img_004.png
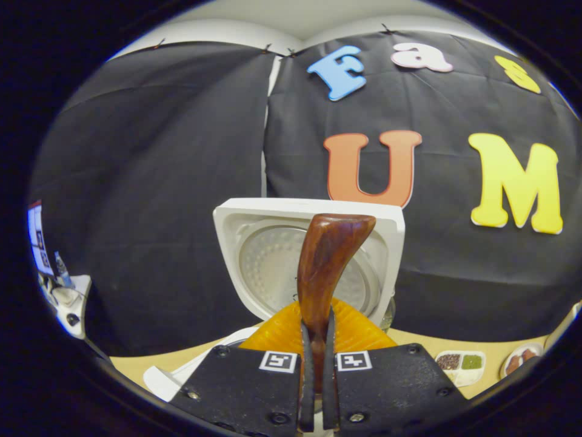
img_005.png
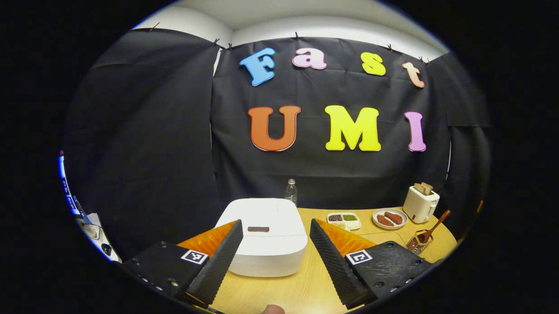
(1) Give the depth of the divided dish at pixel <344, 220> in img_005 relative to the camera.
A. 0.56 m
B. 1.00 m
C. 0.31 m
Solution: A. 0.56 m
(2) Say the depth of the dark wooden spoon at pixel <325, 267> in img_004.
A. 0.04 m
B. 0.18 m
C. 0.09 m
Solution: C. 0.09 m
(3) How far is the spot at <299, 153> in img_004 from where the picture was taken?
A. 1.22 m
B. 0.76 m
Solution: B. 0.76 m
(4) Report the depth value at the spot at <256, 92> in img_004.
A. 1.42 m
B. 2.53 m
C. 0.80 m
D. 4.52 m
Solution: C. 0.80 m
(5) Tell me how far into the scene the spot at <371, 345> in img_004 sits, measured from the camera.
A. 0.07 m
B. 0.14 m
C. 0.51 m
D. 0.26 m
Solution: A. 0.07 m
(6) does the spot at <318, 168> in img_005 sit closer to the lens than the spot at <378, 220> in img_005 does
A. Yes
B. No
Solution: B. No
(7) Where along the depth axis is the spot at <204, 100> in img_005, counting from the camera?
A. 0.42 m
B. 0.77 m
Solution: B. 0.77 m
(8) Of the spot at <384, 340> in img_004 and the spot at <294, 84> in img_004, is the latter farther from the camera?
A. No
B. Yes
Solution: B. Yes
